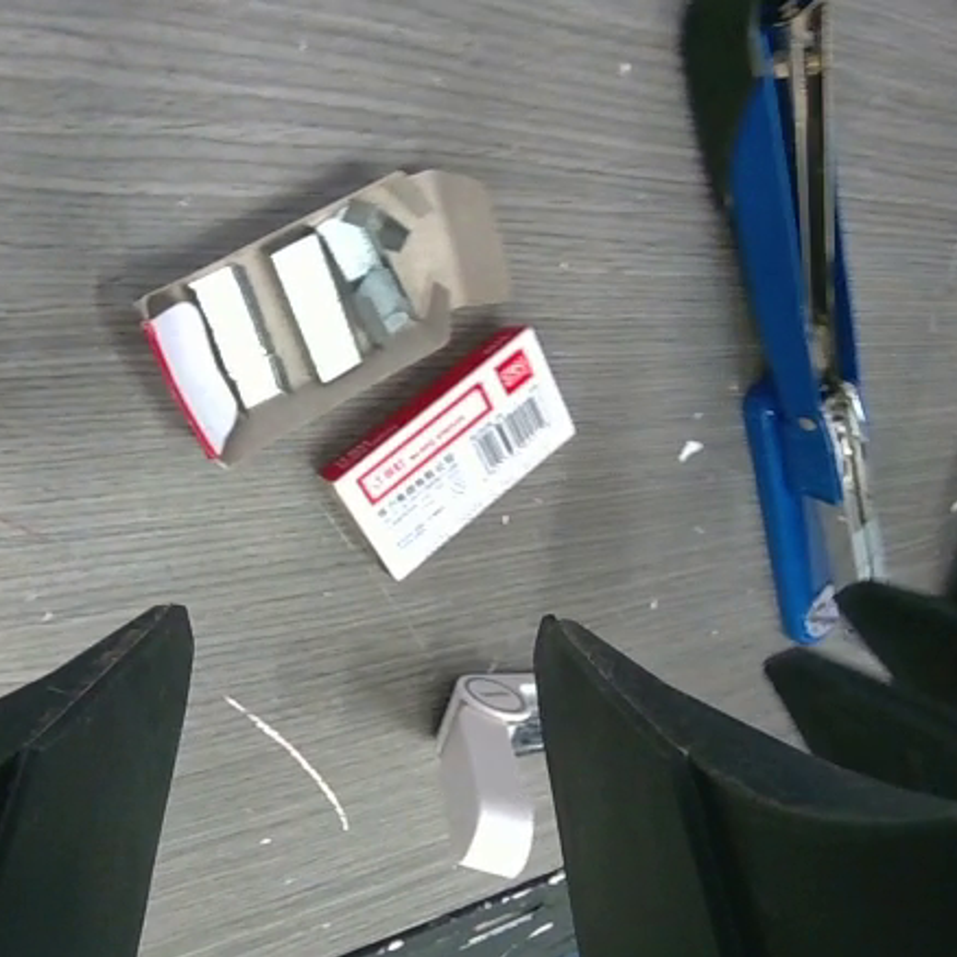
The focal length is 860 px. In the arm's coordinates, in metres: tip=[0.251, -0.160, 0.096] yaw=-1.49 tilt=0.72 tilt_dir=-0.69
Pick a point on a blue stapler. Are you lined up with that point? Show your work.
Blue stapler: at (752, 53)
Spot straight below the gripper: (193, 487)
Error right in the picture ~ 0.146 m
Error up in the picture ~ 0.104 m
Picture right, in the arm's axes = (cos(yaw), sin(yaw)) = (cos(-1.49), sin(-1.49)) = (0.081, -0.997)
Picture up, in the arm's axes = (-sin(yaw), cos(yaw)) = (0.997, 0.081)
Move = error right * picture right + error up * picture up = 0.146 * (0.081, -0.997) + 0.104 * (0.997, 0.081) = (0.116, -0.137) m
Goal = tip + move = (0.251, -0.160) + (0.116, -0.137) = (0.367, -0.297) m
Length of the move = sqrt(0.116**2 + (-0.137)**2) = 0.180 m
Lined up (within 0.02 m)? 0.180 >= 0.02, so no
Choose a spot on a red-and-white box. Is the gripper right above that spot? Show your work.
Red-and-white box: at (411, 481)
Spot straight below the gripper: (193, 487)
Error right in the picture ~ 0.054 m
Error up in the picture ~ -0.002 m
Picture right, in the arm's axes = (cos(yaw), sin(yaw)) = (cos(-1.49), sin(-1.49)) = (0.081, -0.997)
Picture up, in the arm's axes = (-sin(yaw), cos(yaw)) = (0.997, 0.081)
Move = error right * picture right + error up * picture up = 0.054 * (0.081, -0.997) + (-0.002) * (0.997, 0.081) = (0.002, -0.054) m
Goal = tip + move = (0.251, -0.160) + (0.002, -0.054) = (0.253, -0.214) m
Length of the move = sqrt(0.002**2 + (-0.054)**2) = 0.054 m
Lined up (within 0.02 m)? 0.054 >= 0.02, so no
